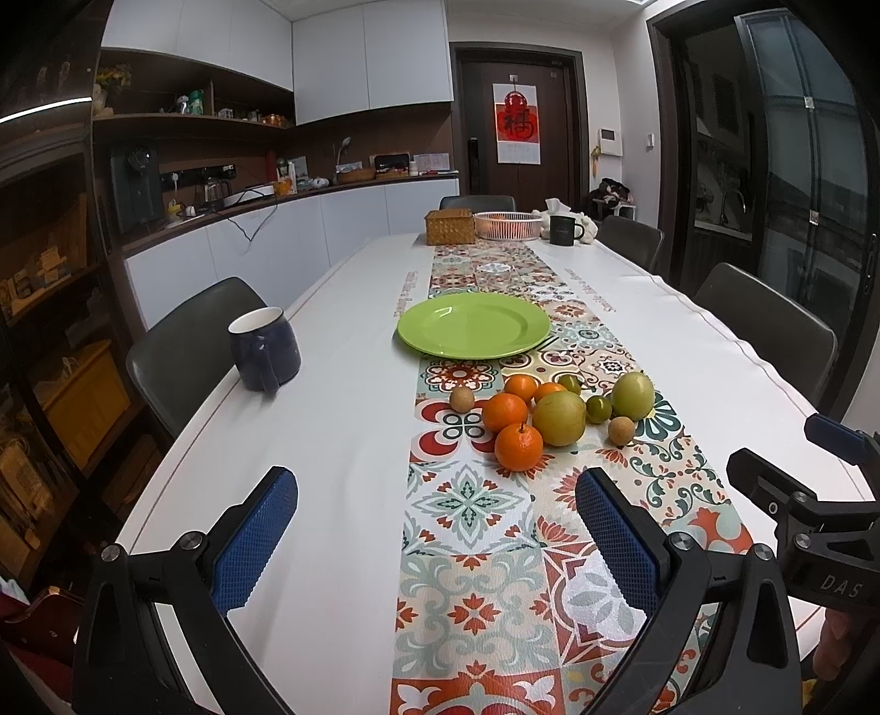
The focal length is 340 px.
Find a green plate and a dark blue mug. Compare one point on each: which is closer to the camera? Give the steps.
Green plate: pixel (460, 326), depth ≈ 50.5 cm
Dark blue mug: pixel (267, 358), depth ≈ 35.9 cm
Comparison: 35.9 < 50.5
Closer to the camera: dark blue mug
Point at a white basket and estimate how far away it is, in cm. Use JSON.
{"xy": [490, 224], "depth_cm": 106.6}
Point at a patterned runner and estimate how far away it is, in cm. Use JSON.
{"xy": [515, 616], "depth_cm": 16.9}
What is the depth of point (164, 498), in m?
0.247
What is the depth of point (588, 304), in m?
0.570
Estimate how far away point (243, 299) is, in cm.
58.9
